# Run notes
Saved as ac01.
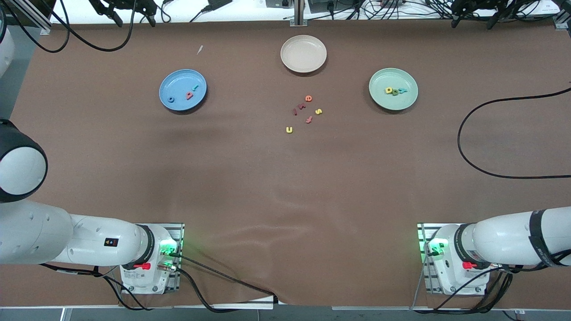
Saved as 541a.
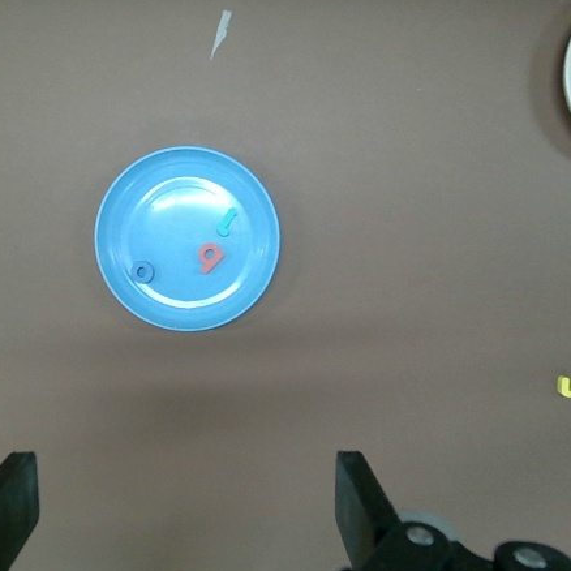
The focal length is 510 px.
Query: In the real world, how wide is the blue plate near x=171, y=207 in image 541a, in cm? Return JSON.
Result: {"answer_cm": 19.9}
